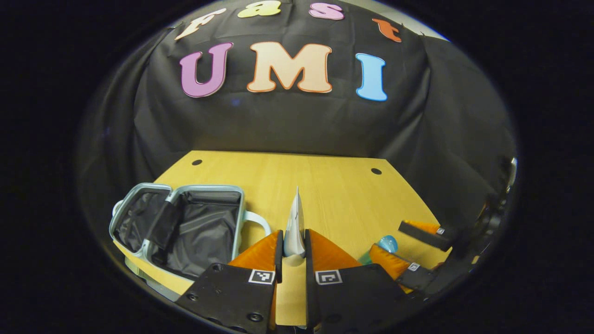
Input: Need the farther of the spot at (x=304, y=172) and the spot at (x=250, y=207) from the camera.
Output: The spot at (x=304, y=172).
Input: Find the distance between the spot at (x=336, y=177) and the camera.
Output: Around 56.7 centimeters.
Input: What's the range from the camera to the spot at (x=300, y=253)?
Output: Around 9.4 centimeters.
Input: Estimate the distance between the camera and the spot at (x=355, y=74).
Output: Around 48.5 centimeters.
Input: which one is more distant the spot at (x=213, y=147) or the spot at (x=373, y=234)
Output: The spot at (x=213, y=147).
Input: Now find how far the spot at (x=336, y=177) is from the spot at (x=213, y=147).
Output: Around 65.2 centimeters.
